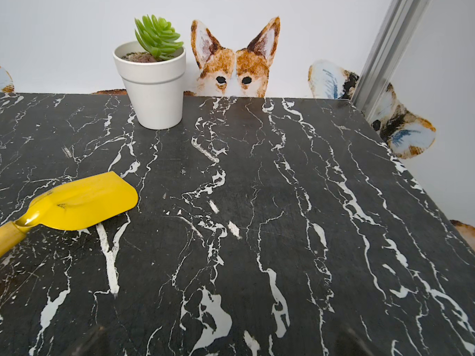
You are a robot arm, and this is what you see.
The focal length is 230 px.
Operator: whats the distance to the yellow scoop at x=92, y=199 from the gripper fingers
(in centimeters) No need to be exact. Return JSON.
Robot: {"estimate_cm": 18}
